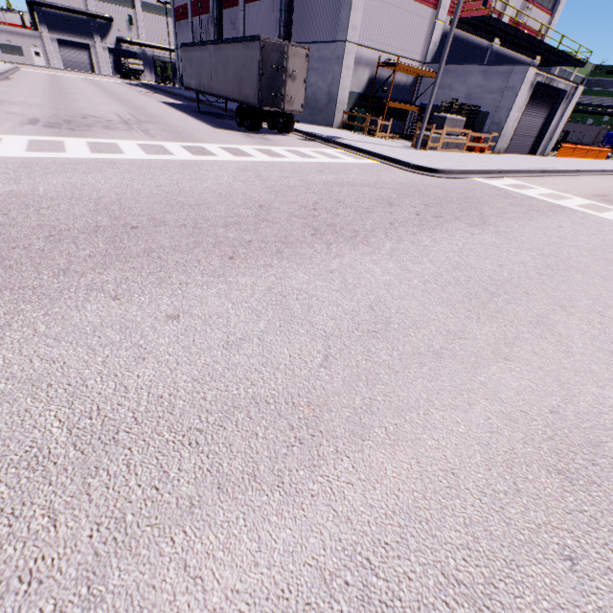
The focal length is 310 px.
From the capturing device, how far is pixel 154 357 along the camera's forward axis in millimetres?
2736

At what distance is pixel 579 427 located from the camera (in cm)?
269

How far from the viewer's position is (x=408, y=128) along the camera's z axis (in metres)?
25.7

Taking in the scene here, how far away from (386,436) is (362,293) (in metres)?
2.10

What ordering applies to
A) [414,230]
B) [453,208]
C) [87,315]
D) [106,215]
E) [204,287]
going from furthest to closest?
[453,208] > [414,230] > [106,215] > [204,287] > [87,315]

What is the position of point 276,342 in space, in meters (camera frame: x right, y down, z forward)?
(-0.31, 0.36, 3.10)

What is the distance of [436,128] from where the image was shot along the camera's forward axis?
1802 centimetres

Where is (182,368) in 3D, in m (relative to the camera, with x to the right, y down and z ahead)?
(-1.08, 0.54, 2.68)

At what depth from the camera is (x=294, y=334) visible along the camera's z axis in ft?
10.6

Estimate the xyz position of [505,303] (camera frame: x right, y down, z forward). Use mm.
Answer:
(2847, -48, 4391)

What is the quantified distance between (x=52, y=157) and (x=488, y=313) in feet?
33.6

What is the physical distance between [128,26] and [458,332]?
8652 cm

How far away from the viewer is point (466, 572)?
1.73 metres

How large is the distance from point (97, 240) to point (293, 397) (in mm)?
3812

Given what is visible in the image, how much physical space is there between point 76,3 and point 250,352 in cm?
8543

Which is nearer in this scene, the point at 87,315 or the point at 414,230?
the point at 87,315

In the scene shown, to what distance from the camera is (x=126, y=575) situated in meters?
1.54

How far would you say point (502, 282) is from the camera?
496 centimetres

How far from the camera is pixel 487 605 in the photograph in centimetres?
162

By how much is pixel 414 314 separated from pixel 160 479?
10.3 feet

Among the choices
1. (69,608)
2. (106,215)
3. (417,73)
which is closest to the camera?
(69,608)

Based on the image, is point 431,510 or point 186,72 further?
point 186,72

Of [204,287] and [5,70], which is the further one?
[5,70]
